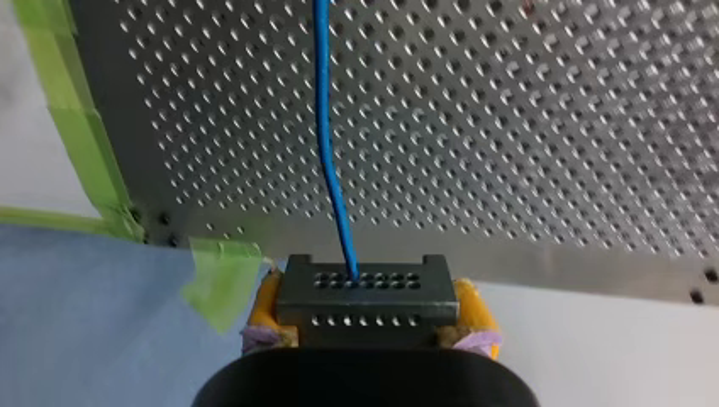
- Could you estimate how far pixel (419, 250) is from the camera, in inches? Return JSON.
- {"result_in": 18.5}
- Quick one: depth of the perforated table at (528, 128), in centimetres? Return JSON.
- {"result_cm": 37.1}
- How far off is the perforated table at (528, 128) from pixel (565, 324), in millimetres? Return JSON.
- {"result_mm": 395}
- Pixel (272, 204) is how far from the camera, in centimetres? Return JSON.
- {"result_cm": 45.4}
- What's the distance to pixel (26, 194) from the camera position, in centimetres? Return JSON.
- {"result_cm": 49.6}
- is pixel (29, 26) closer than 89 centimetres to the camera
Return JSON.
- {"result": true}
